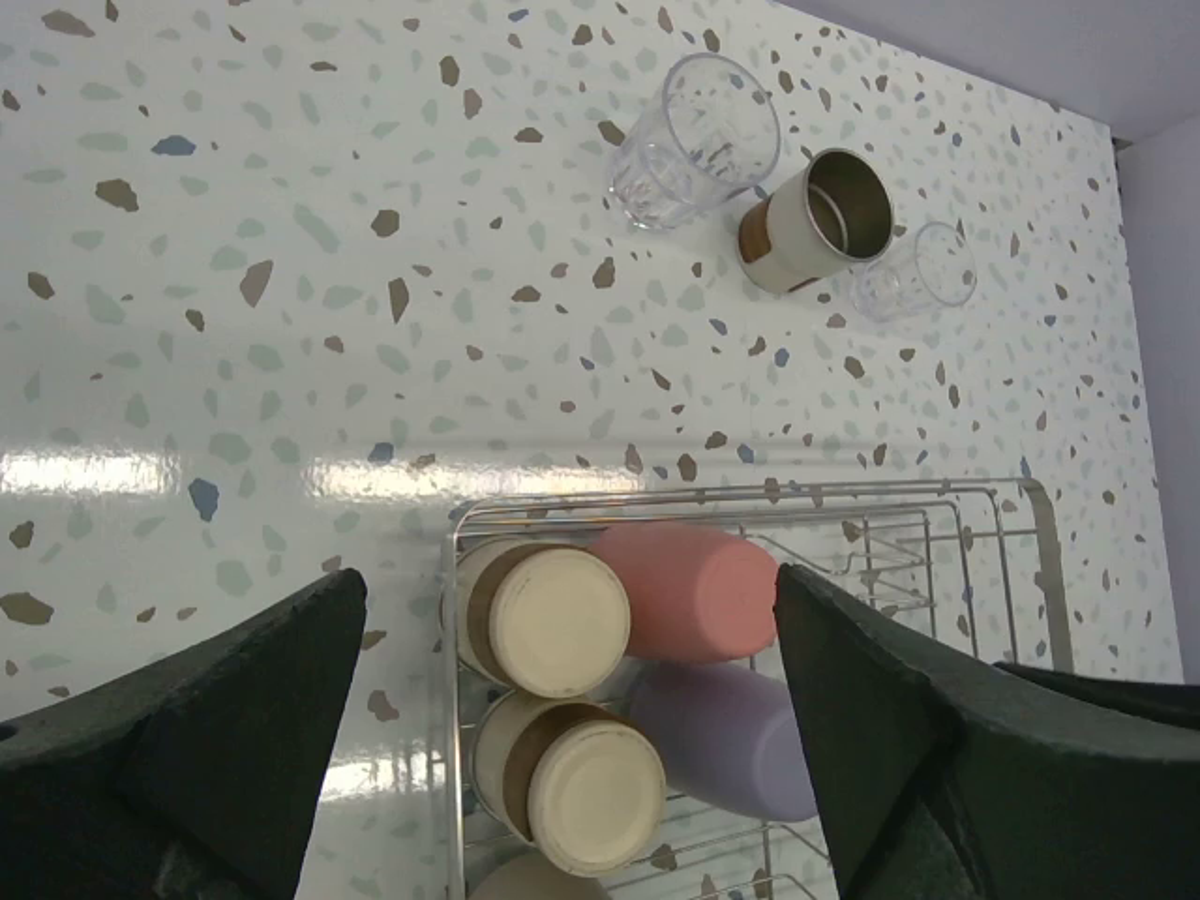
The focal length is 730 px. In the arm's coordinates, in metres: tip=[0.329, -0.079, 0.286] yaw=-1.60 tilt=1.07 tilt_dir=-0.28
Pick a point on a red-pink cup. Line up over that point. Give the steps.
Red-pink cup: pixel (698, 582)
Going straight down, the gripper lands at: (377, 578)
Gap right in the image ≈ 0.120 m
Gap up in the image ≈ -0.001 m
Image right, in the arm's axes = (cos(yaw), sin(yaw)) = (cos(-1.60), sin(-1.60)) = (-0.029, -1.000)
Image up, in the arm's axes = (-sin(yaw), cos(yaw)) = (1.000, -0.029)
Move = gap right × image right + gap up × image up = 0.120 × (-0.029, -1.000) + (-0.001) × (1.000, -0.029) = (-0.004, -0.120) m
Target = tip + move = (0.329, -0.079) + (-0.004, -0.120) = (0.325, -0.199) m
Length of the move = √((-0.004)² + (-0.120)²) = 0.120 m
Lined up already (within 0.02 m)? 0.120 ≥ 0.02, so no
